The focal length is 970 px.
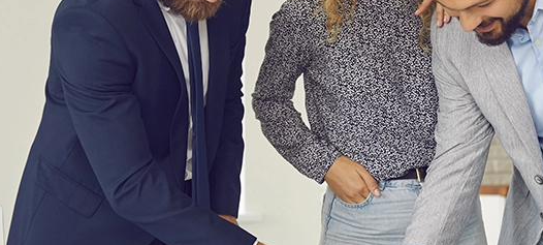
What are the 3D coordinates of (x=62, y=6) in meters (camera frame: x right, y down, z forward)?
(-0.41, -0.23, 1.91)

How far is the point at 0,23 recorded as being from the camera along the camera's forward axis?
4.05 m

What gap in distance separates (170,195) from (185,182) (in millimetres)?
231

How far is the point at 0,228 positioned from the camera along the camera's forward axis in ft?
4.65

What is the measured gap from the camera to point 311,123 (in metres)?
2.44

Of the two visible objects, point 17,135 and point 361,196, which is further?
point 17,135

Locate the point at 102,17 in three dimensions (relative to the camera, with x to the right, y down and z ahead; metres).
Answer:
(-0.32, -0.20, 1.85)

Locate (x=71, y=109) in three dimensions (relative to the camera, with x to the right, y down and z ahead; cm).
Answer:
(-38, -3, 188)

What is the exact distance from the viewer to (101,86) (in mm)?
1839

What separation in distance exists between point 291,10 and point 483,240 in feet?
2.32

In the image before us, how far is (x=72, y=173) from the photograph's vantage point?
196 centimetres

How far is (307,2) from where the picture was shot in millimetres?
2325

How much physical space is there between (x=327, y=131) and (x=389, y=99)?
7.5 inches

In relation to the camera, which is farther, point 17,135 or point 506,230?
point 17,135

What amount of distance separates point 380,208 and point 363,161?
0.38 ft

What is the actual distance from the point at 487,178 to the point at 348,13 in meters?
2.83

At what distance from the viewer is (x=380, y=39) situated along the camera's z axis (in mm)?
2275

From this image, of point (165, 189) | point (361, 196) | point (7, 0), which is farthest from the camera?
point (7, 0)

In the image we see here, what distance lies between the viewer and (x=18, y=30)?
13.4 feet

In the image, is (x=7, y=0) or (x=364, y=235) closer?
(x=364, y=235)

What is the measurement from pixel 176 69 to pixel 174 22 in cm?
13

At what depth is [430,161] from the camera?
7.38 ft

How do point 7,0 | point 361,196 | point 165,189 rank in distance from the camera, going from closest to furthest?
point 165,189, point 361,196, point 7,0
